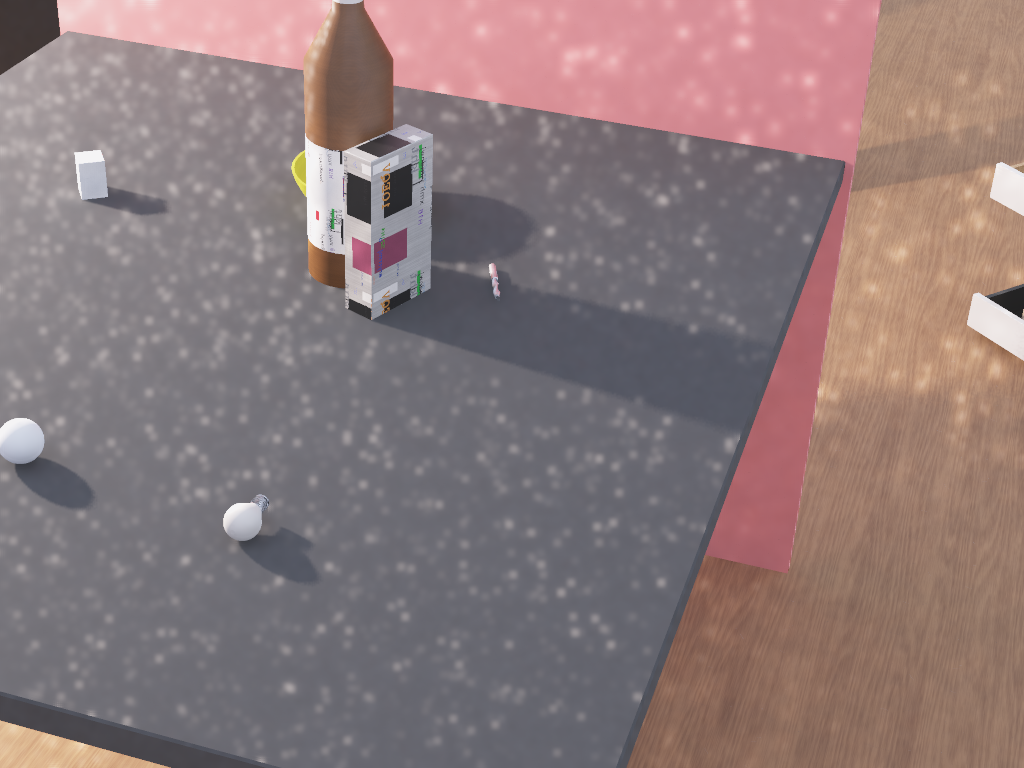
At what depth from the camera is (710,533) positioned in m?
1.487

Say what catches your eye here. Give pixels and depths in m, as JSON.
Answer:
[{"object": "block", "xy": [91, 174], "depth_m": 1.914}, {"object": "box", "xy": [388, 220], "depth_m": 1.691}]

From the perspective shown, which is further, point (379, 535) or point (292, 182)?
point (292, 182)

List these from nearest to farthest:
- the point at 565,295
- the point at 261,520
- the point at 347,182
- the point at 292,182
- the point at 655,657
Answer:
the point at 655,657 → the point at 261,520 → the point at 347,182 → the point at 565,295 → the point at 292,182

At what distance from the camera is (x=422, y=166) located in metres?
1.701

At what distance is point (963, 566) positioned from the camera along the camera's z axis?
2466mm

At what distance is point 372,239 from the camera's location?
1.682m

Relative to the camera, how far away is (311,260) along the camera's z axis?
1.792 meters

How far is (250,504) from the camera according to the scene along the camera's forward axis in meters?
1.419

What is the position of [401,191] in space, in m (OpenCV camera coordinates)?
(-0.108, -0.188, 1.690)

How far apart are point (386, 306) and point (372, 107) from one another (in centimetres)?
20.0

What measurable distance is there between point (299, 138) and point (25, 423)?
705mm

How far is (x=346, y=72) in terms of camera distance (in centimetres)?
165.7

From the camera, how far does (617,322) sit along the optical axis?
174.7cm

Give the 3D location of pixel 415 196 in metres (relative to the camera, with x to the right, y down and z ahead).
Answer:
(-0.095, -0.186, 1.710)

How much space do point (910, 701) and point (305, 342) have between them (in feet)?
3.276

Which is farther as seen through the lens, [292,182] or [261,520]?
[292,182]

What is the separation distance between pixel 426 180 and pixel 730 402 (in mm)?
374
